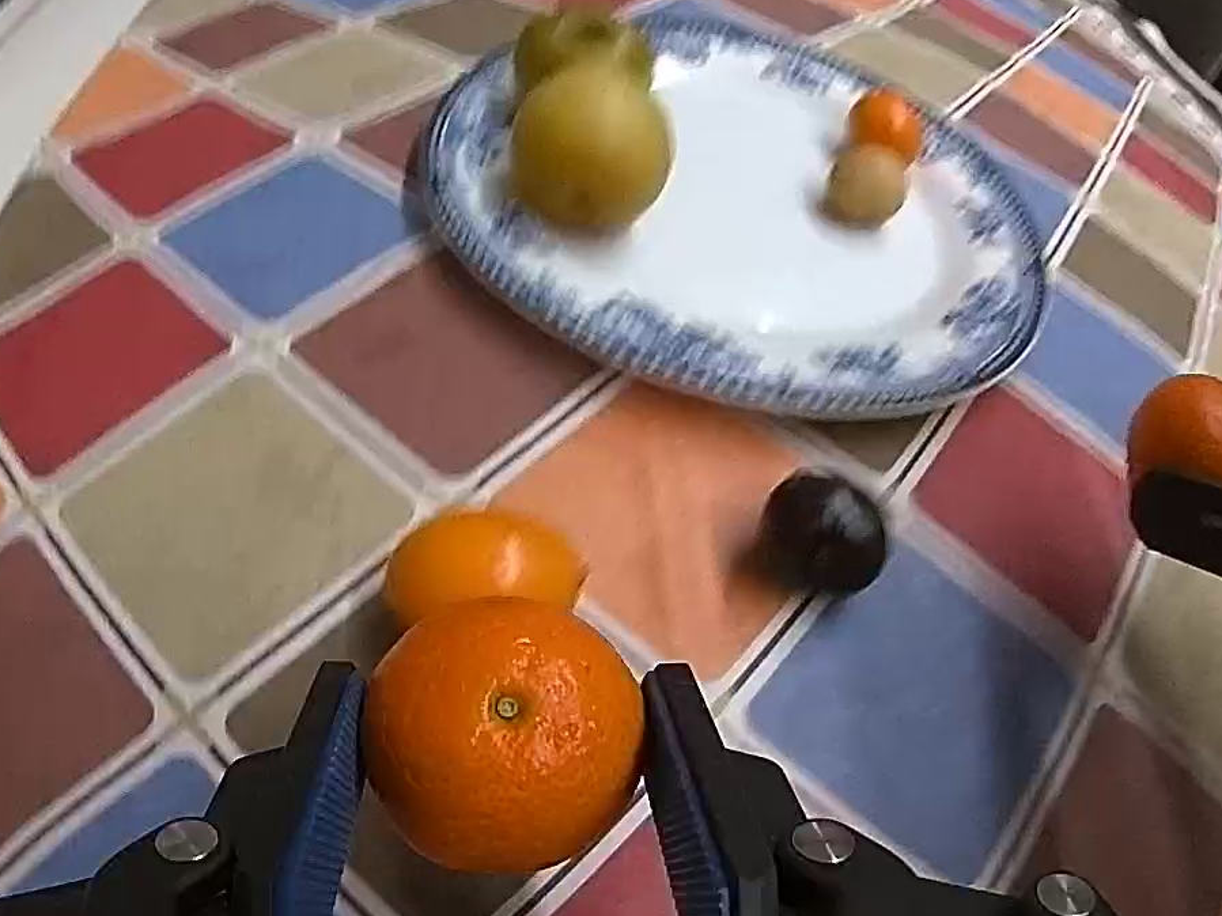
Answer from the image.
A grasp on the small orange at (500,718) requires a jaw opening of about 3.6 cm.
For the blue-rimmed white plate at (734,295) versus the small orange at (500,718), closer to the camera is the small orange.
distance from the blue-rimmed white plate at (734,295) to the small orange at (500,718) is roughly 17.4 cm
